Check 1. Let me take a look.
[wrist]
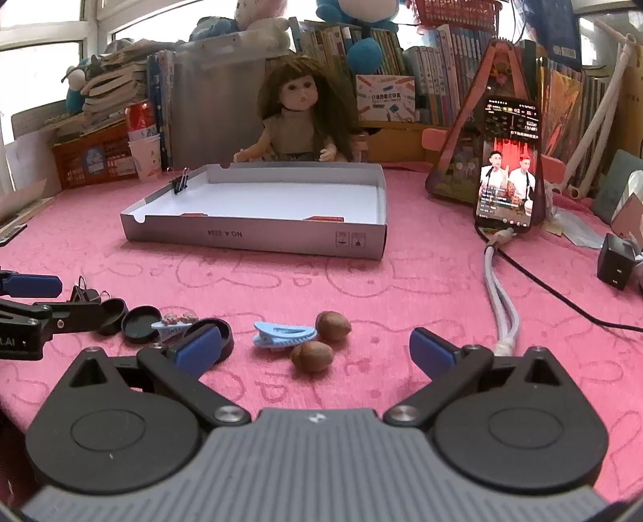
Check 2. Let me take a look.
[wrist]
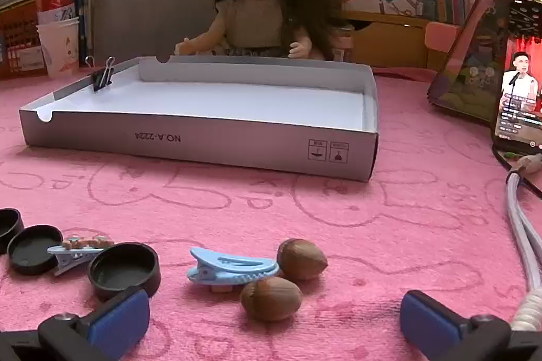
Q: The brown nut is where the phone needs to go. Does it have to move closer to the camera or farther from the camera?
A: closer
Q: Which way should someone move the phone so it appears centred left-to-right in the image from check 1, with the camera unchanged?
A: left
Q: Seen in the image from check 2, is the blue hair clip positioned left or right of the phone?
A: left
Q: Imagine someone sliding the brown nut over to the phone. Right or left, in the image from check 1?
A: right
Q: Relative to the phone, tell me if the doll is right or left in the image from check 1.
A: left
